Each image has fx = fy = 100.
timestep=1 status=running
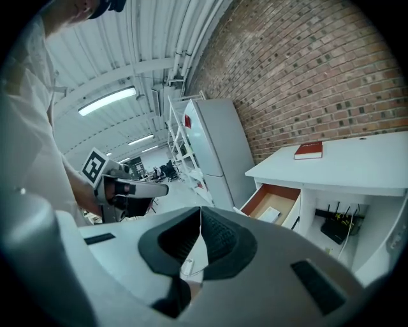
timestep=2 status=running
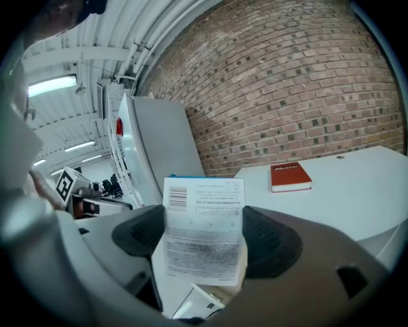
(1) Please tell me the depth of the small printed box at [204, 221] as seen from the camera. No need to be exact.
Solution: Roughly 8 centimetres
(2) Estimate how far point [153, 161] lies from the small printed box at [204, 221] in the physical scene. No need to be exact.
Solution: Roughly 63 centimetres
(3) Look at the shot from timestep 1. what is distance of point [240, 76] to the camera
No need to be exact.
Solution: Roughly 88 centimetres
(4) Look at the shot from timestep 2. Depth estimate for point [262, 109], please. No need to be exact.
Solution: Roughly 58 centimetres
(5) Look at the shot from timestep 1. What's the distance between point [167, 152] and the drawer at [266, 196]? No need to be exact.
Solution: Roughly 427 centimetres
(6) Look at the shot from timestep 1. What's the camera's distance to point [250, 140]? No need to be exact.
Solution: Roughly 118 centimetres
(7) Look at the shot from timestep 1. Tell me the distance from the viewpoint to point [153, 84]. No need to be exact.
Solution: Roughly 180 centimetres
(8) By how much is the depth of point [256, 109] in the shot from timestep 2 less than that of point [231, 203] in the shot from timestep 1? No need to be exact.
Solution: 42 centimetres
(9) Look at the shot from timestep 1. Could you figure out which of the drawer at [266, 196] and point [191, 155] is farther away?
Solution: Point [191, 155]
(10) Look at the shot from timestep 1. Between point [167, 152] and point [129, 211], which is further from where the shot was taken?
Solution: Point [167, 152]
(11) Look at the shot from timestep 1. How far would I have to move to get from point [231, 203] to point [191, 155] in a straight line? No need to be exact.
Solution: Roughly 87 centimetres
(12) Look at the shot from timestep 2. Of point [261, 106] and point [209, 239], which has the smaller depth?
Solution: Point [209, 239]
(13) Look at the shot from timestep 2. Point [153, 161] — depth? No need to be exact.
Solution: Roughly 62 centimetres
